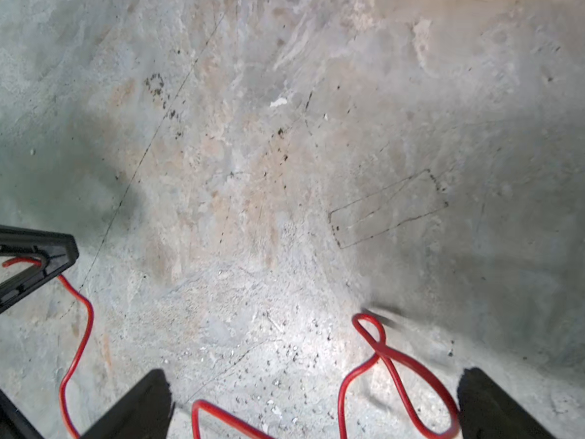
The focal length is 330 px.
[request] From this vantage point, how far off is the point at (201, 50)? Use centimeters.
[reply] 21.7 cm.
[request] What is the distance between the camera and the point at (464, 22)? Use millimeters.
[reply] 139 mm.
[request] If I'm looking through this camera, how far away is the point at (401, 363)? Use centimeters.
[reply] 15.4 cm.
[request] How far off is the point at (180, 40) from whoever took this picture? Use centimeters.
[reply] 22.7 cm.
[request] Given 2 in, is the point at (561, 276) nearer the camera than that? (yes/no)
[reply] No.
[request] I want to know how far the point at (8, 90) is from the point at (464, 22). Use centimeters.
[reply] 42.5 cm.
